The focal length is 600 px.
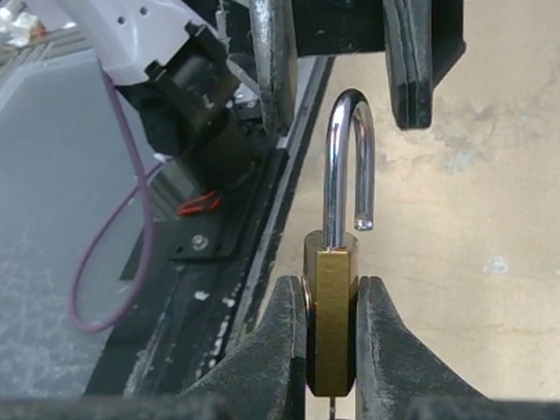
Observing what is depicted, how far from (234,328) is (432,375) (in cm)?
40.0

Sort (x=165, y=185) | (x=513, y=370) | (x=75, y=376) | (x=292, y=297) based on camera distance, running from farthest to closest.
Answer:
(x=165, y=185) > (x=75, y=376) > (x=513, y=370) > (x=292, y=297)

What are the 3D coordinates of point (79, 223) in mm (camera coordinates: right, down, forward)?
(-205, 14, 644)

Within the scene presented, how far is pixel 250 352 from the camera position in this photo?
3.72 inches

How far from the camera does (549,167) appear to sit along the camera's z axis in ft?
1.425

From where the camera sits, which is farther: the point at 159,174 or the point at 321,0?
the point at 159,174

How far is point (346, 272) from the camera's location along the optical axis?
0.394 ft

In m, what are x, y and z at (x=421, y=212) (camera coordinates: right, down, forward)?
(0.111, 0.002, 0.463)

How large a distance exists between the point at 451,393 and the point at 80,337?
498 millimetres

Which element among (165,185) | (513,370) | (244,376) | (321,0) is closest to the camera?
(244,376)

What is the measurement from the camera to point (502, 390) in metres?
0.347

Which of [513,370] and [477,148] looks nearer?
[513,370]

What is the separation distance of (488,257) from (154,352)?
0.269m

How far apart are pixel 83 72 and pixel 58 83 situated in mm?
42

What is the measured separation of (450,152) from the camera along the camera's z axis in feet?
1.606

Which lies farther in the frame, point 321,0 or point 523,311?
point 523,311

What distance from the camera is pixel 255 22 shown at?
5.33 inches

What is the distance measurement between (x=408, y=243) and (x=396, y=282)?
0.114 feet

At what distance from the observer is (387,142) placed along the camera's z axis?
53.1 cm

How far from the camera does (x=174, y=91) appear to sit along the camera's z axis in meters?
0.463

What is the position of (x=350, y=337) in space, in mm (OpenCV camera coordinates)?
(12, 21, 99)

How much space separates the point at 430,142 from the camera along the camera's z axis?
507 mm

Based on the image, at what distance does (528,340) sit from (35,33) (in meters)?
1.090
